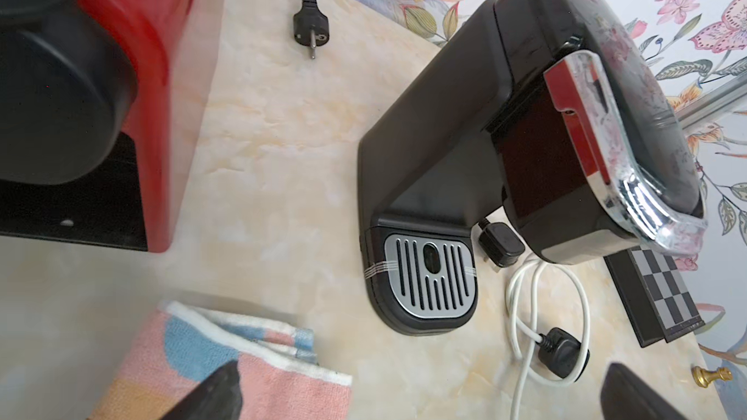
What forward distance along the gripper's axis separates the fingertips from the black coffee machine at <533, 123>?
about 14.7 cm
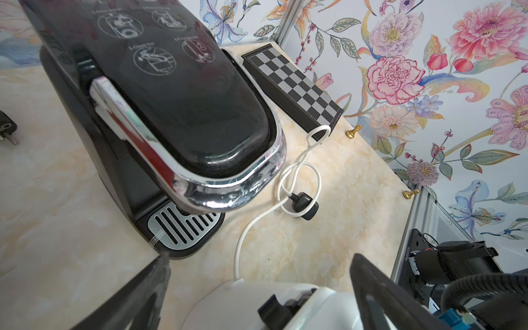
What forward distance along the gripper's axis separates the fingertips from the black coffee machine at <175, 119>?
about 3.7 cm
